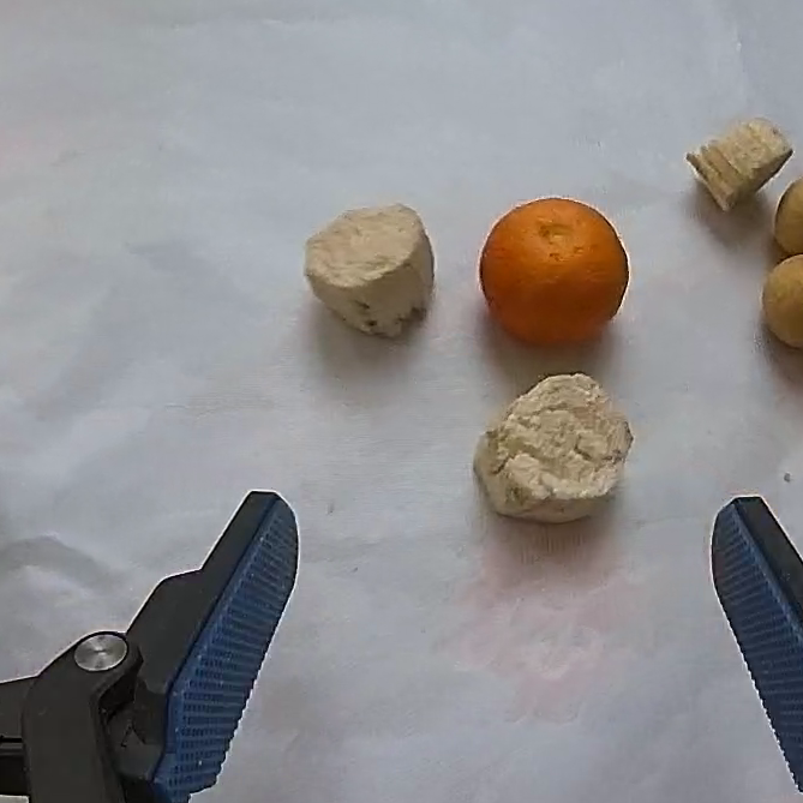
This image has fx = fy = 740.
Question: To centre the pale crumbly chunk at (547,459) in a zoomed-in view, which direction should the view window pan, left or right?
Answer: Right

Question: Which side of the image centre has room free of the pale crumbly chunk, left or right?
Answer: Left

